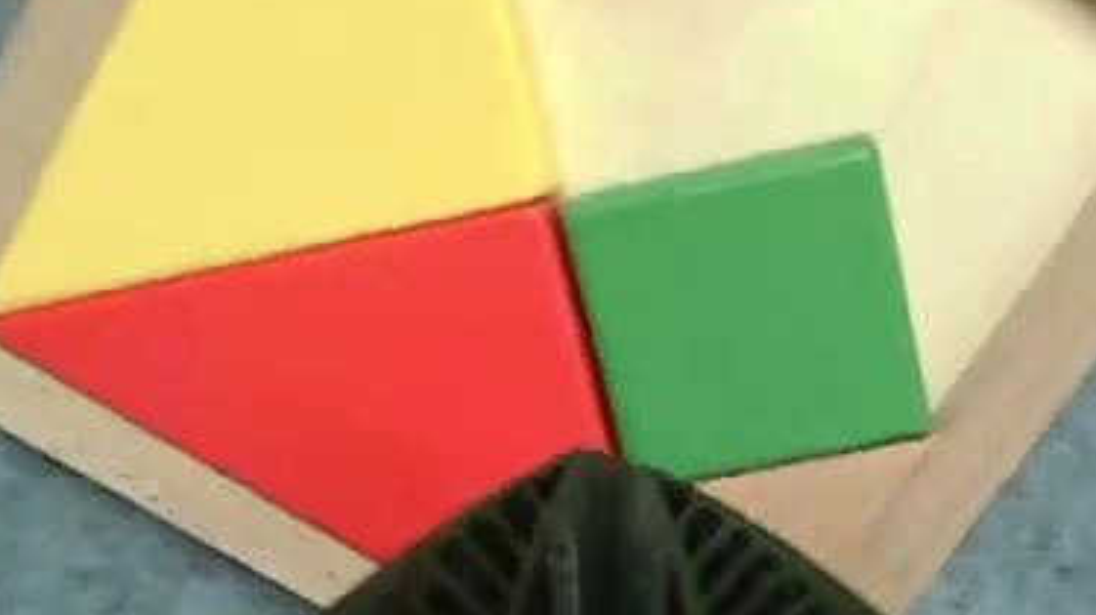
If the green square block seen at 742,285 were knocked straight sideways toward the farther of the photo's left and right edges, which edge would it head for, right or left?

left

Asked to hand over the right-hand one of the two as seen in the picture, which would you give, the green square block seen at 742,285 or the red triangle seen at 385,376?

the green square block

